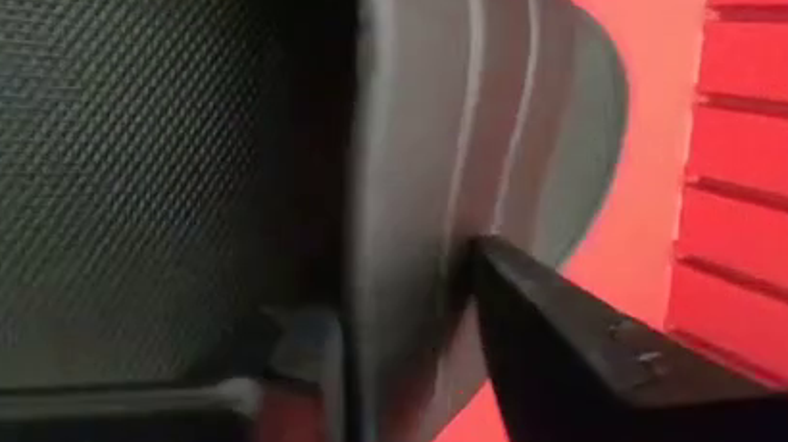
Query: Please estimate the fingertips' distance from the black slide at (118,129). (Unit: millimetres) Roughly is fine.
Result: 58 mm
